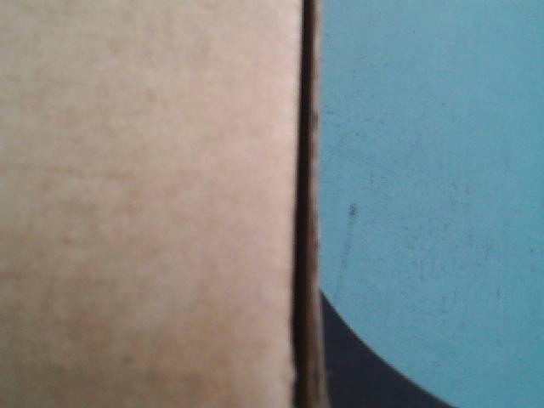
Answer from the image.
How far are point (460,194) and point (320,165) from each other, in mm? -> Around 106 millimeters, point to point.
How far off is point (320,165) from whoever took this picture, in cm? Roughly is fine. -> Estimated at 30 centimeters.
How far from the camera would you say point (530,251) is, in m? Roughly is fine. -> About 0.30 meters.
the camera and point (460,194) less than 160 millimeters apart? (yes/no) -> No
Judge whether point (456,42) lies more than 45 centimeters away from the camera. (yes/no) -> No
